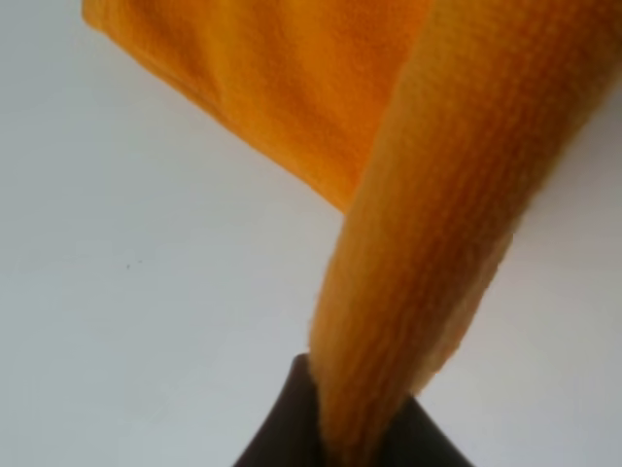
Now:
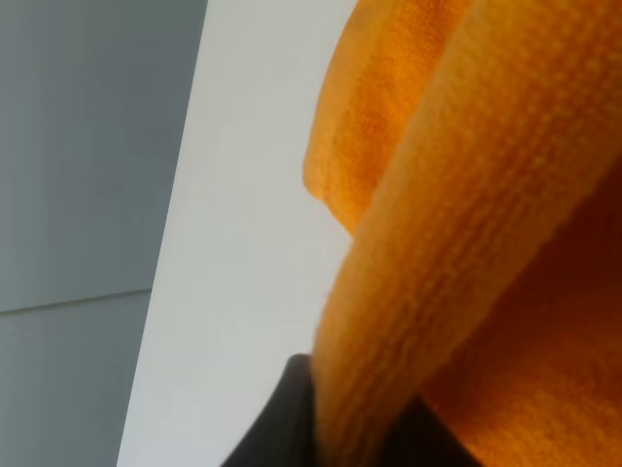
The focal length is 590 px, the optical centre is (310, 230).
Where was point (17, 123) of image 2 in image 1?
out of view
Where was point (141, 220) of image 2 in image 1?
out of view
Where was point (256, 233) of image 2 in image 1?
[43, 38]
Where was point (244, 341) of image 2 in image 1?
[35, 137]
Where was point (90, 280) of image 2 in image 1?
out of view
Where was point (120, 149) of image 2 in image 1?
out of view
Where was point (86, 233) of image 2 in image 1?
out of view
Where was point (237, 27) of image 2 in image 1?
out of view
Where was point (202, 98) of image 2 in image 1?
out of view
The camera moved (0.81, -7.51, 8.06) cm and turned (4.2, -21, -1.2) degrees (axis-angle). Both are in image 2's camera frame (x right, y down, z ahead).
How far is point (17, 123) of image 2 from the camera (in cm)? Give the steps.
In image 1: out of view, so can't triangulate
Depth ≈ 38.2 cm
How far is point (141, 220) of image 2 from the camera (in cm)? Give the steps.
In image 1: out of view, so can't triangulate
Depth ≈ 46.6 cm
